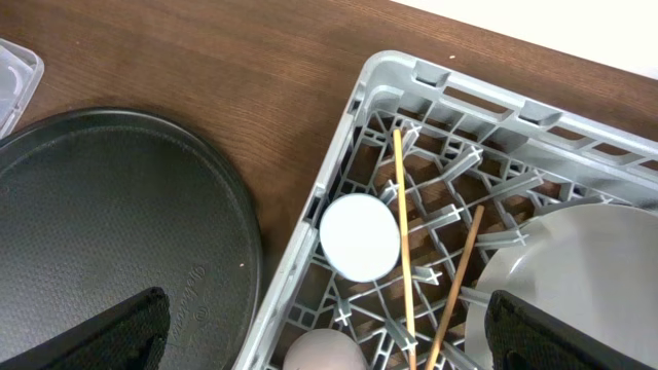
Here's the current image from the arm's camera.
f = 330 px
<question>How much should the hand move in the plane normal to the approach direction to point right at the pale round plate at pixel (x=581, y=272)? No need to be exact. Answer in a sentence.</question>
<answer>Move 9 inches to the right and 5 inches down.</answer>
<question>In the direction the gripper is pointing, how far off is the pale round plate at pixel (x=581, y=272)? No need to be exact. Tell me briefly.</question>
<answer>Something like 6 inches.</answer>
